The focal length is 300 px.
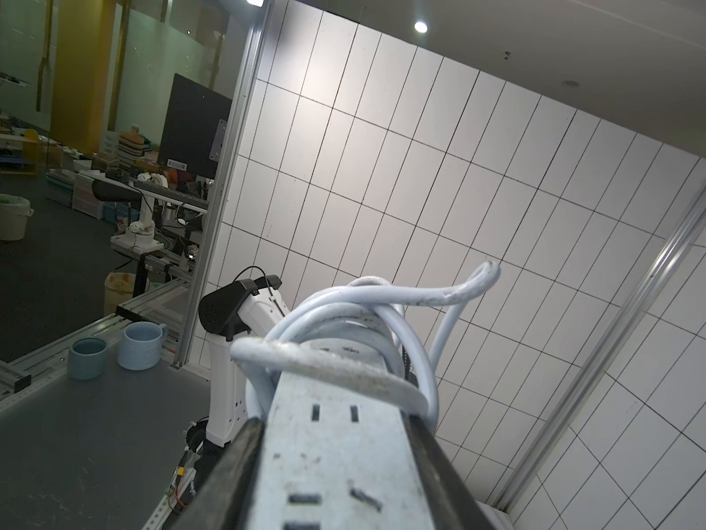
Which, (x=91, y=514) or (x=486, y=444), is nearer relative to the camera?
(x=91, y=514)

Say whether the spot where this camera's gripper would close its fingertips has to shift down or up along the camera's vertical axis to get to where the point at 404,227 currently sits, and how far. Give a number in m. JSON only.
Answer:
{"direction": "up", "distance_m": 0.138}

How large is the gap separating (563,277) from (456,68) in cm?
52.0

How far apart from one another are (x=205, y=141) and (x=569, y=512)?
4.212 feet

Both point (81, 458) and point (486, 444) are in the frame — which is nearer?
point (81, 458)

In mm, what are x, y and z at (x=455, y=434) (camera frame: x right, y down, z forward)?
(290, 452, 869)

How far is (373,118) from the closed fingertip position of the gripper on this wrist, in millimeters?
698

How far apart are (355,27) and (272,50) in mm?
192

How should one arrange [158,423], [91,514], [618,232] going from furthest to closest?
[618,232] → [158,423] → [91,514]

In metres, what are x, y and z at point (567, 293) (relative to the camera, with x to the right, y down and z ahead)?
(0.520, 0.064, 0.757)

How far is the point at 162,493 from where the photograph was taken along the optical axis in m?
0.549

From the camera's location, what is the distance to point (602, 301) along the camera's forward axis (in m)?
0.757

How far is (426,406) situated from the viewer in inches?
3.64

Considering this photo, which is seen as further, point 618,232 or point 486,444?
point 486,444

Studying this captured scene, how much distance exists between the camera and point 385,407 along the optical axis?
9.0 centimetres

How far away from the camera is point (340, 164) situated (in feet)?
2.349

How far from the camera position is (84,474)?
521 mm

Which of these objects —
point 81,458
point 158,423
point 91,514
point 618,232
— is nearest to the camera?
point 91,514

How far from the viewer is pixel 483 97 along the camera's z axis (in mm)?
667

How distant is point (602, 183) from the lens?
697 mm

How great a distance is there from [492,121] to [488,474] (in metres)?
0.897

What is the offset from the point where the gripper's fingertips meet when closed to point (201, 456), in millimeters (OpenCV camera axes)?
(-278, 282, 439)

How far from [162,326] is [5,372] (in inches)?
12.50

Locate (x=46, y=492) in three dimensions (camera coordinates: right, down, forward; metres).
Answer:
(-0.533, 0.368, 0.479)

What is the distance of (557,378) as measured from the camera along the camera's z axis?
2.658 feet

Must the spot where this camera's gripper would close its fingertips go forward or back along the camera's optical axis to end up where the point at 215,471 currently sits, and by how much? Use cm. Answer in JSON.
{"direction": "back", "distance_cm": 2.3}

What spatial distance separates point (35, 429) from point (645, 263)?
135.8 cm
